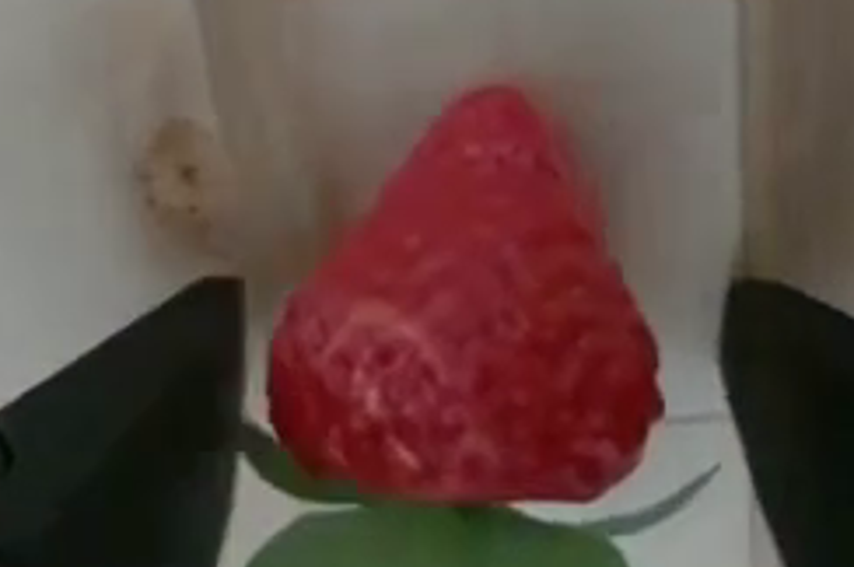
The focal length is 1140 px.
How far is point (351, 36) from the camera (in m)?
0.105
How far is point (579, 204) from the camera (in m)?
0.099
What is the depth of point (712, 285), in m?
0.111
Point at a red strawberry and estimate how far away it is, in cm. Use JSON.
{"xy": [467, 344], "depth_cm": 8.6}
